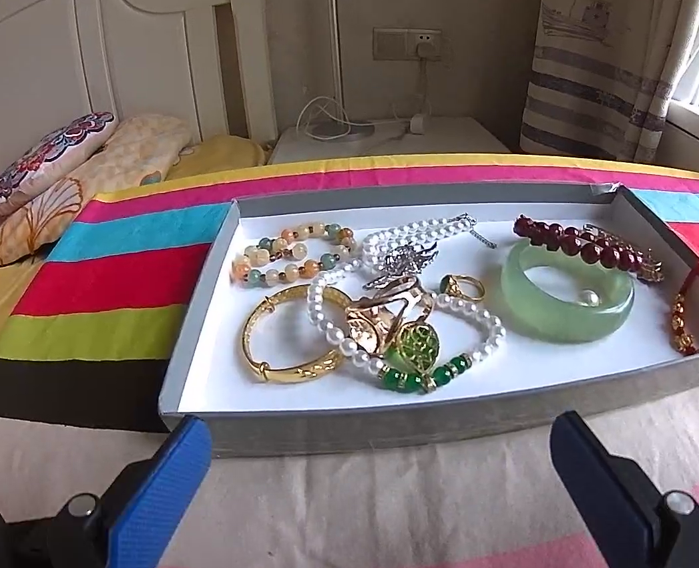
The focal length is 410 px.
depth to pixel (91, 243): 316 millimeters
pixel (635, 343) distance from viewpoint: 180 millimeters
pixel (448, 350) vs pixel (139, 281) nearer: pixel (448, 350)
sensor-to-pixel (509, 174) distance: 356 millimeters
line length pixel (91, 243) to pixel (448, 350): 314 millimeters
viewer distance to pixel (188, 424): 100 millimeters
